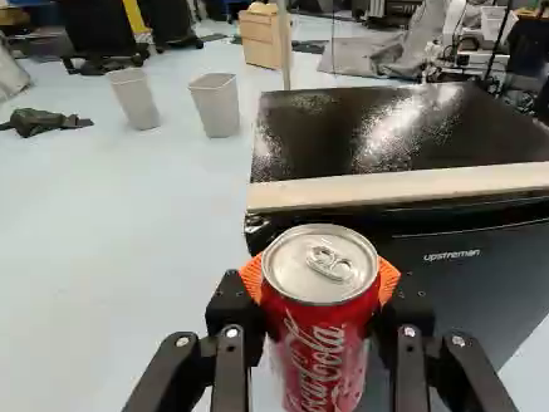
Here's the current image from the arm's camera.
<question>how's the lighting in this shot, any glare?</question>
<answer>It's brightly lit, with a strong glare on the glossy black top.</answer>
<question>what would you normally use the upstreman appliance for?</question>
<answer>keeping food and drinks cold</answer>
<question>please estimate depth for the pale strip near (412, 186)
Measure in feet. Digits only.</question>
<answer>1.1</answer>
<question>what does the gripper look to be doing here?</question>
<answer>gripping a soda can</answer>
